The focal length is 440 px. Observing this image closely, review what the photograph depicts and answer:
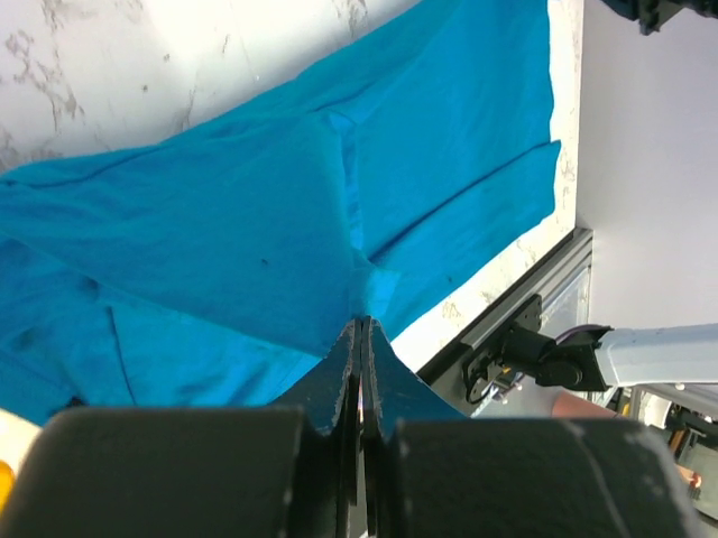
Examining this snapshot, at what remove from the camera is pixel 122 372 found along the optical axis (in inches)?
11.11

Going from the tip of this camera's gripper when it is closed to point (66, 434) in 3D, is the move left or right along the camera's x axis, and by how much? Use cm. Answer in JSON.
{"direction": "left", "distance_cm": 2.1}

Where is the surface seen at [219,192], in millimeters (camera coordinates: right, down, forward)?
(-90, -48, 269)

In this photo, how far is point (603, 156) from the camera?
2.356ft

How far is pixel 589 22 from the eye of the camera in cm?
61.6

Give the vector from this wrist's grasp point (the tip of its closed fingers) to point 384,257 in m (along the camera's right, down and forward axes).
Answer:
(0.019, -0.032, 0.268)

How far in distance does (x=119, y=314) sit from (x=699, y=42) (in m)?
0.731

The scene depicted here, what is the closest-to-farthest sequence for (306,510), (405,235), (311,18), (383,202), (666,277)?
1. (306,510)
2. (311,18)
3. (383,202)
4. (405,235)
5. (666,277)

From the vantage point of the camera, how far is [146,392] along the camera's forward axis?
29.5cm

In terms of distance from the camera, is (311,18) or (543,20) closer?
(311,18)

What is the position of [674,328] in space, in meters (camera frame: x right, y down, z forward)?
(0.351, 0.066, 0.494)

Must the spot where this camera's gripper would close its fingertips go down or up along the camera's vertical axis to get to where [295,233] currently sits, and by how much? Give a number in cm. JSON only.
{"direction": "up", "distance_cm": 4.4}

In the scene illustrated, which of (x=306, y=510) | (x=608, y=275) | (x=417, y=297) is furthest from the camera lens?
(x=608, y=275)

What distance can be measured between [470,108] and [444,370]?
31.4 cm

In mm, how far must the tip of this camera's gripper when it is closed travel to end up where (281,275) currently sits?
163

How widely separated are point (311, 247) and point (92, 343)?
5.89 inches

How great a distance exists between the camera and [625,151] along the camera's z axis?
0.690 metres

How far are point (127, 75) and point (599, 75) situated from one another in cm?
66.3

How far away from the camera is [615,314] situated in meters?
0.849

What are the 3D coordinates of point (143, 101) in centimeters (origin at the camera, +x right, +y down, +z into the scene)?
(-13.0, -9.9, 25.5)

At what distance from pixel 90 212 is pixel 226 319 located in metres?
0.099

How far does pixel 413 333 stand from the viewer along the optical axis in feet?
1.626

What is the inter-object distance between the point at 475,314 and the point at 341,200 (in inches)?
12.42

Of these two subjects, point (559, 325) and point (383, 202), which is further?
point (559, 325)

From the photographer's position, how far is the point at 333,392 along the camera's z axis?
84mm

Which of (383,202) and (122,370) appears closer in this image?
(122,370)

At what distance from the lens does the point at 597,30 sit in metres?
0.622
